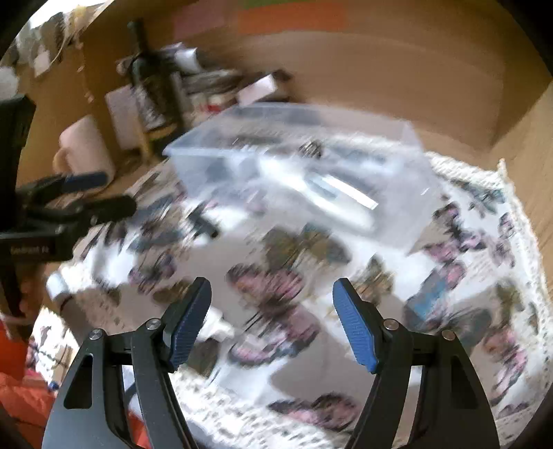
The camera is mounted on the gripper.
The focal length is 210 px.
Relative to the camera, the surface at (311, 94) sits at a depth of 345 mm.
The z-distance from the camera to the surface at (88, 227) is 100 mm.
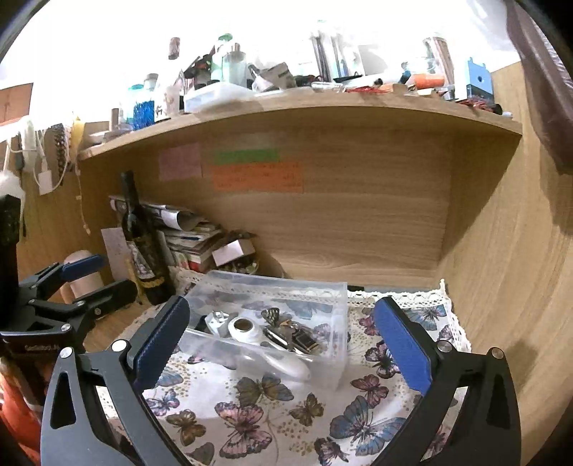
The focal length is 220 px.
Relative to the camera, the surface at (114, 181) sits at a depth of 433 mm.
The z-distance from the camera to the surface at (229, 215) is 507 mm.
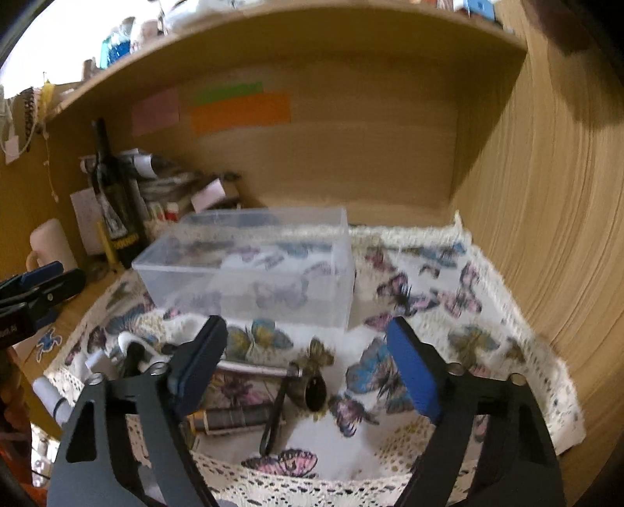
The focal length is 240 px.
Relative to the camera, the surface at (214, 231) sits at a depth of 402 mm.
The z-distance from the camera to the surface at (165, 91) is 353 mm.
